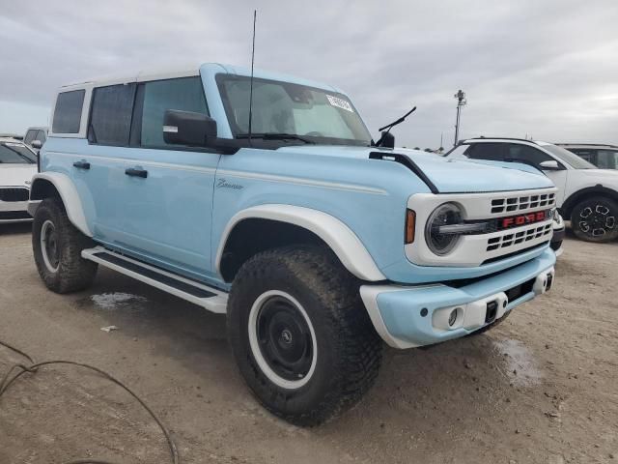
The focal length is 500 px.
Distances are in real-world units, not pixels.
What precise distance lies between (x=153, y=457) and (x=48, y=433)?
609 millimetres

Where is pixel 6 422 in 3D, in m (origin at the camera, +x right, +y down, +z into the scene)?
(-1.60, 1.01, 2.64)

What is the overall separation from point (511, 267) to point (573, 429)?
94 centimetres

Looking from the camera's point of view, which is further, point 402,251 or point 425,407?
point 425,407

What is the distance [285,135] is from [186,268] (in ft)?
3.79

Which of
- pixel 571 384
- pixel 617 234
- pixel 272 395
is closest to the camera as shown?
pixel 272 395

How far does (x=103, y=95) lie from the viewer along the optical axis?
439cm

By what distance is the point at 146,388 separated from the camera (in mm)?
3059

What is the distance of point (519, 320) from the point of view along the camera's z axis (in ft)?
14.6

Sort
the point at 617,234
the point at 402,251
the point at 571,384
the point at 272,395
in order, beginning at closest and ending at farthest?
the point at 402,251
the point at 272,395
the point at 571,384
the point at 617,234

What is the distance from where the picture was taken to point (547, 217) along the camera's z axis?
313 centimetres

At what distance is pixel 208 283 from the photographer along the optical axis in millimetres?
3447

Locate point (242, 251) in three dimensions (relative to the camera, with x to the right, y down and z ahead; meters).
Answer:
(-0.41, 0.12, 3.14)

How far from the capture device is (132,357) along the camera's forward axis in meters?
3.49

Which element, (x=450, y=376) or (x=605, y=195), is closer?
(x=450, y=376)

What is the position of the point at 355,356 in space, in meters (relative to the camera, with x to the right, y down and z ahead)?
(0.23, 0.60, 2.43)

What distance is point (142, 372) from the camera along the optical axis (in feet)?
10.7

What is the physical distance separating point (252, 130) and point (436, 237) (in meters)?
1.47

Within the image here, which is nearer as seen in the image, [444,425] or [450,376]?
[444,425]

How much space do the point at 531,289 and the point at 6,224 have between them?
30.1 feet

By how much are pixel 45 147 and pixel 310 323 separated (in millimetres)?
3883

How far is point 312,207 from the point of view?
258cm

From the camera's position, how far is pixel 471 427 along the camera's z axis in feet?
9.04
